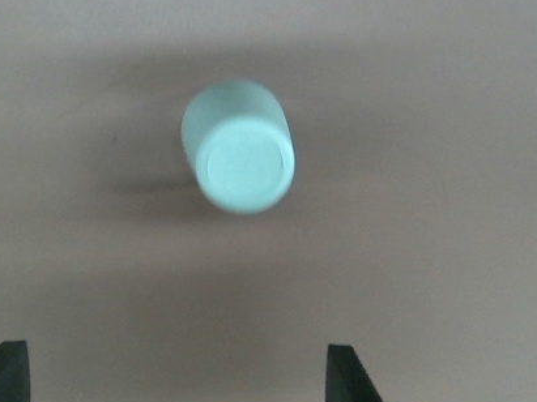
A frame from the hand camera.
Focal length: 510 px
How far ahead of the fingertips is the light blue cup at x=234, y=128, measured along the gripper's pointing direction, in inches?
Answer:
4.8 inches along the approach axis.
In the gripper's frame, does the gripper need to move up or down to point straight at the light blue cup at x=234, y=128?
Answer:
It's up in the gripper's frame.
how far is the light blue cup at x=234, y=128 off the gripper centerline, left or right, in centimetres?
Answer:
2.2 centimetres right, approximately.
